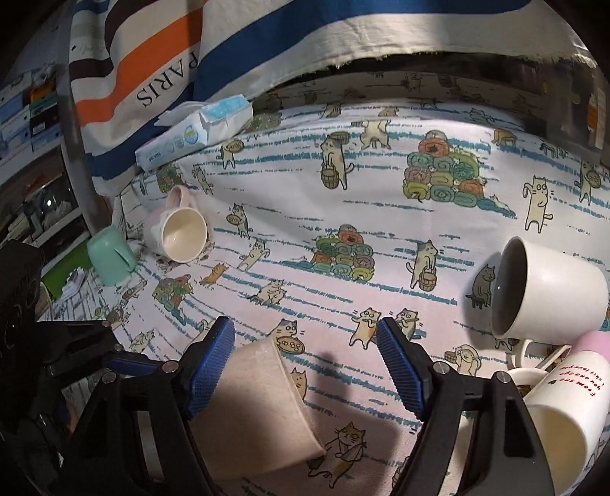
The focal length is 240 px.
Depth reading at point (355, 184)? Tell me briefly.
Maybe 0.208 metres.

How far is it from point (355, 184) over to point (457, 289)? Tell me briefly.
I'd say 0.144 metres.

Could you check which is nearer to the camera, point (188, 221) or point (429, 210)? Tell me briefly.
It's point (429, 210).

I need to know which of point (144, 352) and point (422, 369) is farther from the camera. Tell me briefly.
That would be point (144, 352).

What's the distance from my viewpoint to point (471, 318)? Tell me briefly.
I'd estimate 0.169 metres.

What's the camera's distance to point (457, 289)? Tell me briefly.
About 0.193 metres.

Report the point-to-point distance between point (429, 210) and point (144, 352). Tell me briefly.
0.320 metres

